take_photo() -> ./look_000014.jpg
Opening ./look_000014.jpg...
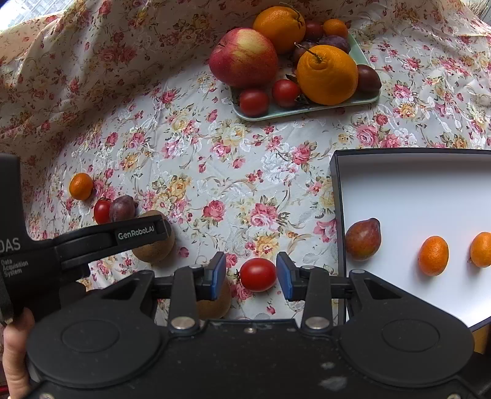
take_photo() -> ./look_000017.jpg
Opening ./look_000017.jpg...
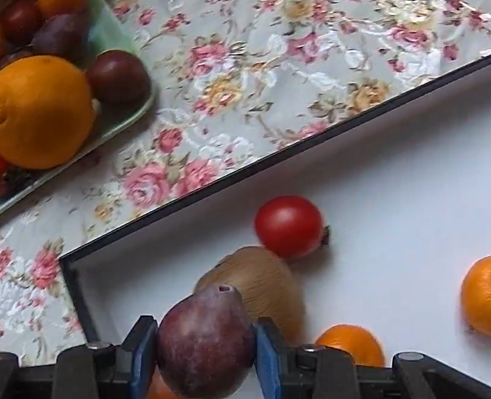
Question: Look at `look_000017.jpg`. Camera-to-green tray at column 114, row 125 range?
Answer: Along the camera's viewing axis, the green tray at column 114, row 125 is 11.1 inches out.

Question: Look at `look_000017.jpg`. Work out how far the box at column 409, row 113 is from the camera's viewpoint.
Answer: The camera is separated from the box at column 409, row 113 by 10.1 inches.

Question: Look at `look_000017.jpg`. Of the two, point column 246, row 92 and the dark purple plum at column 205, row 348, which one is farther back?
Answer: Of the two, point column 246, row 92 and the dark purple plum at column 205, row 348, the farther is point column 246, row 92.

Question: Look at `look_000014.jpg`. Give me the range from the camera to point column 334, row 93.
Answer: The picture puts point column 334, row 93 at a depth of 8.3 inches.

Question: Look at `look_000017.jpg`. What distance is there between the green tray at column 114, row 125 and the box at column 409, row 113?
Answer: A string stretched from the green tray at column 114, row 125 to the box at column 409, row 113 would measure 7.3 inches.

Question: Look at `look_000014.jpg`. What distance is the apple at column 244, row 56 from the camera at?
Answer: The scene depth at the apple at column 244, row 56 is 7.9 inches.

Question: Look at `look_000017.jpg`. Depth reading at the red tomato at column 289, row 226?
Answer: Judging by eye, the red tomato at column 289, row 226 is 8.9 inches from the camera.

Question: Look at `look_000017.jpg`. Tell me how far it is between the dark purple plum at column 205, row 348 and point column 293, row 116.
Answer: The straight-line distance between the dark purple plum at column 205, row 348 and point column 293, row 116 is 7.3 inches.

